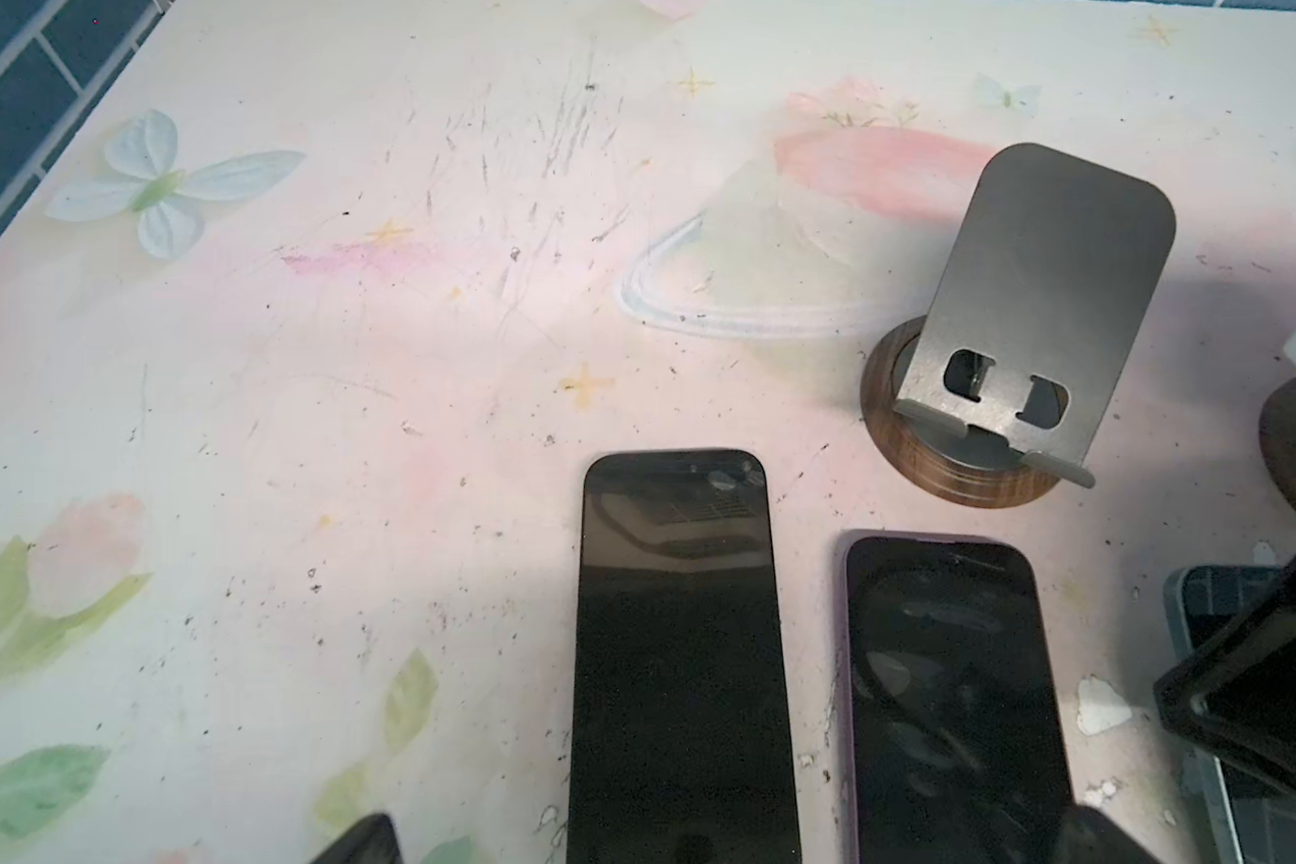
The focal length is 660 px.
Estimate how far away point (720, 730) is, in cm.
22.4
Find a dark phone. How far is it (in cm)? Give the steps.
Pixel: (960, 763)
Opposite edges: (852, 767), (1065, 759)
Size in the image = √((1065 - 852)² + (767 - 759)²) = 213 px
Actual size ≈ 7.2 cm
Depth = focal length · actual size / size in the image = 660 · 7.2 / 213 = 22.3 cm
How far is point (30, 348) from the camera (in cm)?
29.5
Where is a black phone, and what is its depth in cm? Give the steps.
Pixel: (684, 808)
Opposite edges: (574, 690), (784, 681)
Size in the image = √((784 - 574)² + (690 - 681)²) = 210 px
Actual size ≈ 7.2 cm
Depth = focal length · actual size / size in the image = 660 · 7.2 / 210 = 22.6 cm
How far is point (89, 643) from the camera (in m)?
0.234
